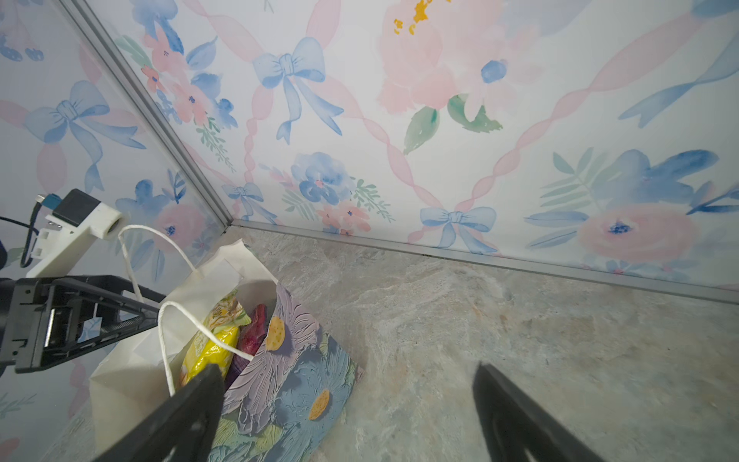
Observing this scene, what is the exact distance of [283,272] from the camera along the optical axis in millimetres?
636

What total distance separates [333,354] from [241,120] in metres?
0.489

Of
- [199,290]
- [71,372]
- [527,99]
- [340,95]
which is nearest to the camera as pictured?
[199,290]

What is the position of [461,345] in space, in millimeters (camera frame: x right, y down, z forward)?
(191, 182, 441)

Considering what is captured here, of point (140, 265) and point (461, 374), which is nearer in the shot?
point (461, 374)

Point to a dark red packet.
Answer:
[255,331]

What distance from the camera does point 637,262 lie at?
455mm

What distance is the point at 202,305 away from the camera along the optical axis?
0.323 metres

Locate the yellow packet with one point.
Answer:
(211, 343)

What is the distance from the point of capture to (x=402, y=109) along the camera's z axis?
0.427 m

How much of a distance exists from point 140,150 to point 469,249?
80.5 cm

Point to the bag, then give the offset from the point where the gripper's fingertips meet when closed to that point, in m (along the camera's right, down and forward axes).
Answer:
(287, 384), offset (-0.061, 0.093, 0.166)

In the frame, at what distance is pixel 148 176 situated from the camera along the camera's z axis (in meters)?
0.648

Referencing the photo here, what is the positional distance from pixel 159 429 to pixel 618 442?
0.514 m

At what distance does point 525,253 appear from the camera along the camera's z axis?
528mm

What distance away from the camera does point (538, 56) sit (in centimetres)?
32.4

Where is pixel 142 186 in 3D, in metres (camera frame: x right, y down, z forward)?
(-0.510, -0.104, 0.637)

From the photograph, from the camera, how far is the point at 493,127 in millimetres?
397

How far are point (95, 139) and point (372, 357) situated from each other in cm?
70.6
